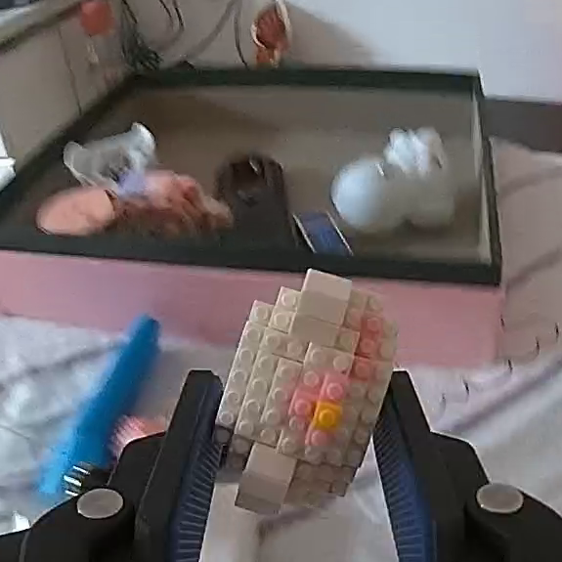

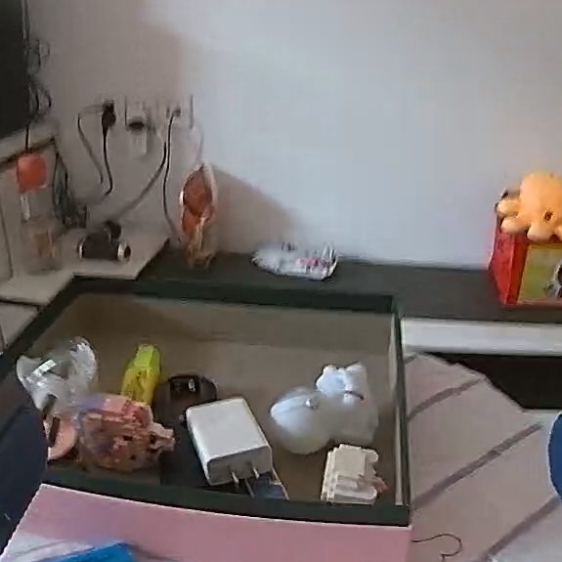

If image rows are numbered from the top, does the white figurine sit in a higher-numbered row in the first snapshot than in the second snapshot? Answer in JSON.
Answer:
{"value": "no"}
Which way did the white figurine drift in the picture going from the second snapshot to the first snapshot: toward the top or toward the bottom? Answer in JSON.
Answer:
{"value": "toward the top"}
